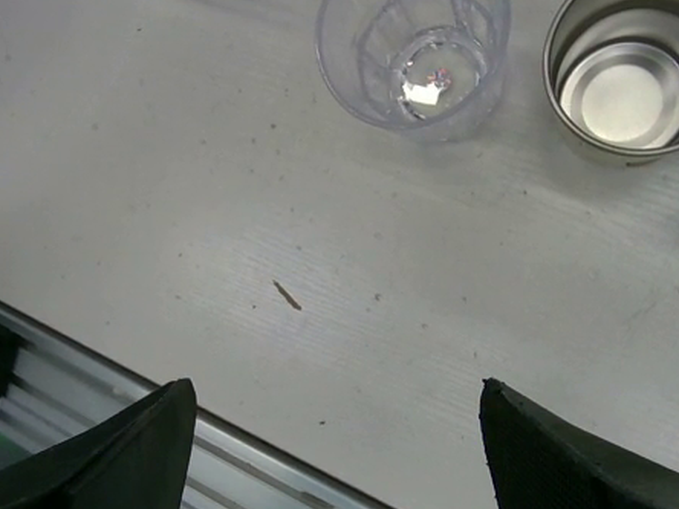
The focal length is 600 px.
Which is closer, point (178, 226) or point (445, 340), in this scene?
point (445, 340)

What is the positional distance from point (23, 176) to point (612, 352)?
0.403 metres

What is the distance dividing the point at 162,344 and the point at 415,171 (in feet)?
0.651

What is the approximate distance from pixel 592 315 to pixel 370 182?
141 mm

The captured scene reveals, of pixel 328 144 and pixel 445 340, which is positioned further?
pixel 328 144

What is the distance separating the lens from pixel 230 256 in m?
0.380

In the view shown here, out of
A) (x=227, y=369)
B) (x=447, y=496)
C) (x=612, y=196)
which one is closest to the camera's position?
(x=612, y=196)

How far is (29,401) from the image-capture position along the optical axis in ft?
1.411

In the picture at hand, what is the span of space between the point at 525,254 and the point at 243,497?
228mm

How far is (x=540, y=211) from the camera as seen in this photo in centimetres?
32.1

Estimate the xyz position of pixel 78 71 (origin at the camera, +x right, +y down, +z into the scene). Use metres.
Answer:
(-0.177, -0.124, 0.418)

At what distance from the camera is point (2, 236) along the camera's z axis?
1.443 ft

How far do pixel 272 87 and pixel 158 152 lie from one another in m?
0.089

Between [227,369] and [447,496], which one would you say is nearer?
[447,496]

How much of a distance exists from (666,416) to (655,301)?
0.194 feet

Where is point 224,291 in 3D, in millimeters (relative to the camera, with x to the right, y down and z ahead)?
(-73, 24, 381)

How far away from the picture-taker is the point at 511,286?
1.068 feet

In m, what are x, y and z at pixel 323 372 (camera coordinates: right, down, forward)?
(-0.010, 0.071, 0.359)

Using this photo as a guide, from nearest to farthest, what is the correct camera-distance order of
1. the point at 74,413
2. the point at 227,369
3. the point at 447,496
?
1. the point at 447,496
2. the point at 227,369
3. the point at 74,413

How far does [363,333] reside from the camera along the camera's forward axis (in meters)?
0.352

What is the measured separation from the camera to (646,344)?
0.303 m

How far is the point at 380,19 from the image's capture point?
33.9 centimetres

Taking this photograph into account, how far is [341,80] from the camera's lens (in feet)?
0.988
